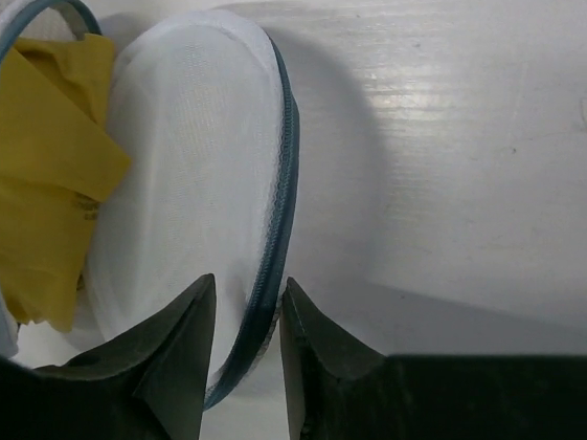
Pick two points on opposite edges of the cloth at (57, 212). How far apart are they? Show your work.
Actual span ~ 14.1 cm
Edge pixels: (57, 42), (57, 329)
Span in the image = 329 - 42 = 287 px
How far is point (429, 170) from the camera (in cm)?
13.5
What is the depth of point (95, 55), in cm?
18.2
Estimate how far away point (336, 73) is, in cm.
14.7
